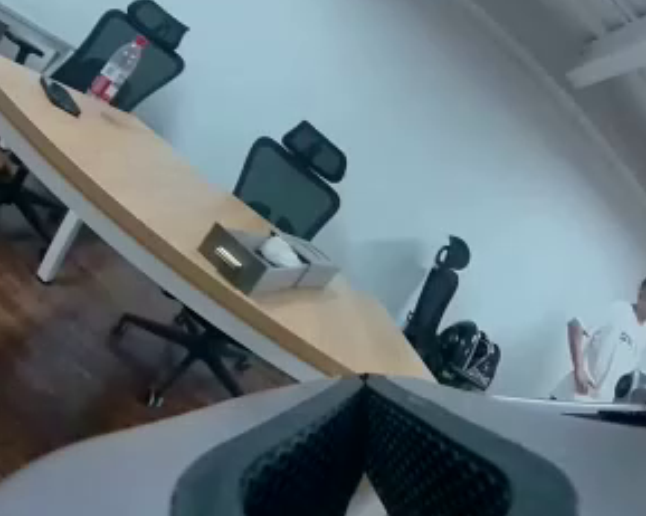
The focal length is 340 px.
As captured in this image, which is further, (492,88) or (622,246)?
(622,246)

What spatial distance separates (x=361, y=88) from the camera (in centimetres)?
189.5

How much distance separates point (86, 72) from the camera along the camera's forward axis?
1.321m

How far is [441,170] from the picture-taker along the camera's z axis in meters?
2.026

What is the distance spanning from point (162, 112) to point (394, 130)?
1.451 m

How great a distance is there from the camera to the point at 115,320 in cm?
135.5

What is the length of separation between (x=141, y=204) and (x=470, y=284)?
2148 millimetres

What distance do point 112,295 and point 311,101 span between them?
151.5 centimetres

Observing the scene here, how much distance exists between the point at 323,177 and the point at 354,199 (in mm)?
457

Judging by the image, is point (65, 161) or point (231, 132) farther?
point (231, 132)

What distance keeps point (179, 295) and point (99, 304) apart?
1.156m

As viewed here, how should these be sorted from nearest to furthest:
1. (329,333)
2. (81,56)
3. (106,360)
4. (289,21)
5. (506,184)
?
1. (329,333)
2. (106,360)
3. (81,56)
4. (289,21)
5. (506,184)

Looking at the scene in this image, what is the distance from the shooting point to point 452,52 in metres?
1.846

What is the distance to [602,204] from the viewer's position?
2099 millimetres

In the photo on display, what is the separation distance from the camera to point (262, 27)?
70.46 inches

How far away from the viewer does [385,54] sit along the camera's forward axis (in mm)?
1848

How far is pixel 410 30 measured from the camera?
1810 mm

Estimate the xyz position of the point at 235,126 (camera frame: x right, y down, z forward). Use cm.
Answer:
(-53.7, -78.5, 191.6)

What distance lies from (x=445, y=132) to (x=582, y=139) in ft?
3.726

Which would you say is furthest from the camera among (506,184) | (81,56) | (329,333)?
(506,184)

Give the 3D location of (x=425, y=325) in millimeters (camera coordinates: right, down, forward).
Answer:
(538, 363, 1733)

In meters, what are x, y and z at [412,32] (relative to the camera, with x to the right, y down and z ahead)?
(0.556, -1.441, 1.814)

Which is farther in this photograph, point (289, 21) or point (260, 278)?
point (289, 21)
